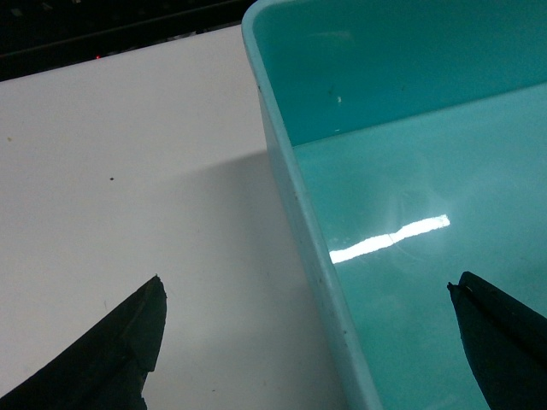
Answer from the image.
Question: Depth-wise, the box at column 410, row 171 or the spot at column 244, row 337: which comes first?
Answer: The spot at column 244, row 337.

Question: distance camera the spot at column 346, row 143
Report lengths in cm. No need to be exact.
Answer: 22 cm.

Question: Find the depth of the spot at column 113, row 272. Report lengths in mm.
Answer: 189 mm.

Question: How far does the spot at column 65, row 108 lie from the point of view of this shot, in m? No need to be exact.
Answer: 0.23 m.

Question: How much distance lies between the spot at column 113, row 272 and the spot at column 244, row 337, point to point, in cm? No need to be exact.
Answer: 8 cm.

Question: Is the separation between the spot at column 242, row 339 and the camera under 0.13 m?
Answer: No.

